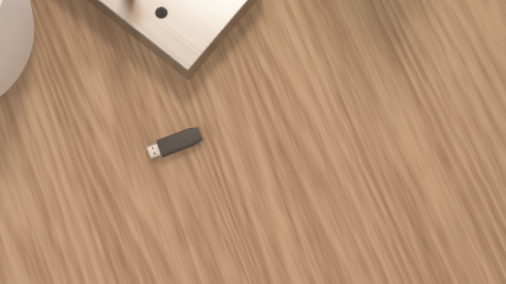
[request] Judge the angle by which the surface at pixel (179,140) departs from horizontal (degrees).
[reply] approx. 0°
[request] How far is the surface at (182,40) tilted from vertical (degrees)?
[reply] approx. 90°
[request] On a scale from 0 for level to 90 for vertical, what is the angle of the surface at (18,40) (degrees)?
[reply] approx. 84°
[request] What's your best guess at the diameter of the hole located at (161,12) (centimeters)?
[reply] approx. 0.8 centimetres
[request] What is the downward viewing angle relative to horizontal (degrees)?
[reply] approx. 79°
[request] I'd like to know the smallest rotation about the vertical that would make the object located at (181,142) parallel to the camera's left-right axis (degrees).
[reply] approx. 22°
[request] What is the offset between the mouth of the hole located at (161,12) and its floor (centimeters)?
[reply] approx. 1.4 centimetres
